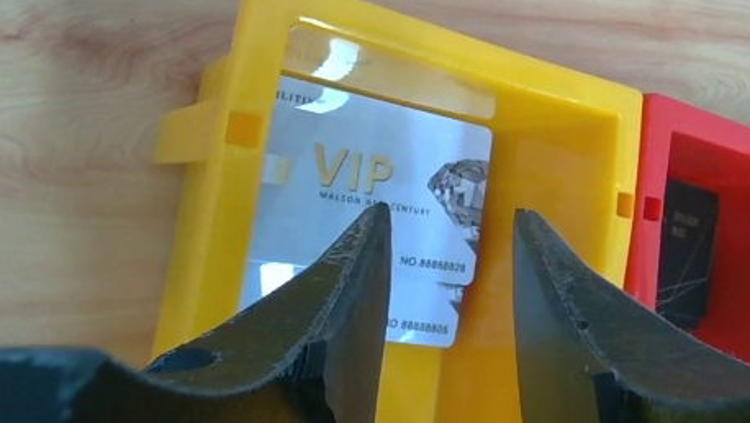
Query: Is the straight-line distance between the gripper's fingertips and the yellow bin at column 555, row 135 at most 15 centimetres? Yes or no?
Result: yes
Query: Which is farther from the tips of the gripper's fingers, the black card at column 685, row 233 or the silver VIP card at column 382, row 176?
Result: the black card
